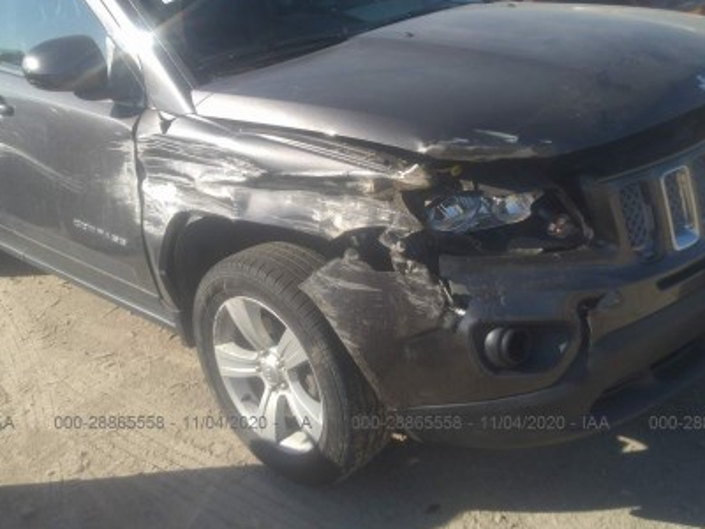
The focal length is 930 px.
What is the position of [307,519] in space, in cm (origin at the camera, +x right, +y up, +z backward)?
(-15, -86, -319)

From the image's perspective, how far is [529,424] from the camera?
8.76 ft

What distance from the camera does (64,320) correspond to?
191 inches

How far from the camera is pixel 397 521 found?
314 centimetres

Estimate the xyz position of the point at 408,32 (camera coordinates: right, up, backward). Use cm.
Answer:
(21, 89, -355)

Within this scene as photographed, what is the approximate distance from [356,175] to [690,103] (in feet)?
3.48

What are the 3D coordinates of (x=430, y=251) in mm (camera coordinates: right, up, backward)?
(219, 38, -2601)

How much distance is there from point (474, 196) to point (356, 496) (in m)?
1.21

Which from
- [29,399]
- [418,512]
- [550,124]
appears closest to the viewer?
[550,124]

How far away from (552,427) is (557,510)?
57cm

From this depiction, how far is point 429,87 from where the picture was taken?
2.86m

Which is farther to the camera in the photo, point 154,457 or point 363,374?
point 154,457

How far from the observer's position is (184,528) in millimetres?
3209

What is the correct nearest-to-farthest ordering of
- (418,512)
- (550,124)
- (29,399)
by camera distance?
(550,124)
(418,512)
(29,399)

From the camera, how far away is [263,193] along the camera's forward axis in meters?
2.94

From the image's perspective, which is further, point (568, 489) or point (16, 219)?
point (16, 219)

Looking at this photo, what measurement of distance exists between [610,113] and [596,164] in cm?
16

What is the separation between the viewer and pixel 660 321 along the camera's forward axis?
2.68m

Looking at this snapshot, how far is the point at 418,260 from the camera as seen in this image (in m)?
2.60

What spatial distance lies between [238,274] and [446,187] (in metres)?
0.78

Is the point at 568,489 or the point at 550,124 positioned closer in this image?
the point at 550,124

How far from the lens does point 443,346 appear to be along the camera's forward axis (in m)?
2.63

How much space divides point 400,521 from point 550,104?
144 cm
